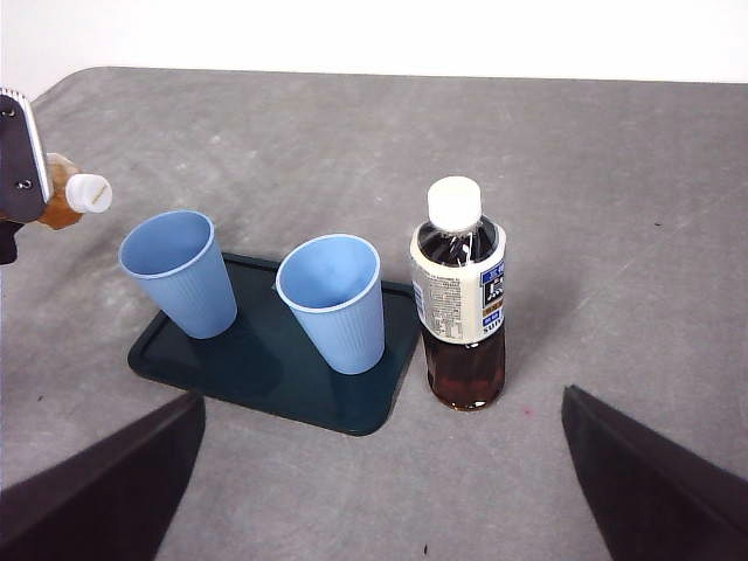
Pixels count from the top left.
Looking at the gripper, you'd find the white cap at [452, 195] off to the right in this shot.
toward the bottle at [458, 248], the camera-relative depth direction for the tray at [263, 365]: closer
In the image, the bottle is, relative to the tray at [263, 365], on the right.
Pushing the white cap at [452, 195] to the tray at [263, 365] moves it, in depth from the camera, farther
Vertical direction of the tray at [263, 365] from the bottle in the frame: down
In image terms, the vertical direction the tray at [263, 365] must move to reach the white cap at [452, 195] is up.
